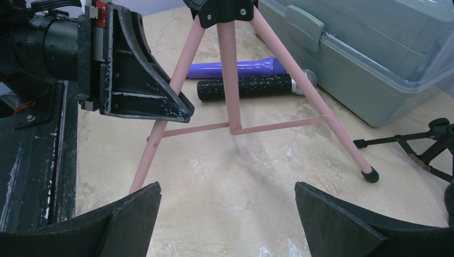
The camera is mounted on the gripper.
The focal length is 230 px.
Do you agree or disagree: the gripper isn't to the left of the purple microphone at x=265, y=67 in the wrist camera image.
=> Disagree
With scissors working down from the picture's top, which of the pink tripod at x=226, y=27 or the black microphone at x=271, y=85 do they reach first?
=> The pink tripod
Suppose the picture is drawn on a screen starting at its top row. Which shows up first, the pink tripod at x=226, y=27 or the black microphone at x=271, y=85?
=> The pink tripod
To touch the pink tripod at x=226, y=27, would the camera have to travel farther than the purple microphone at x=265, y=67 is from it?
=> No
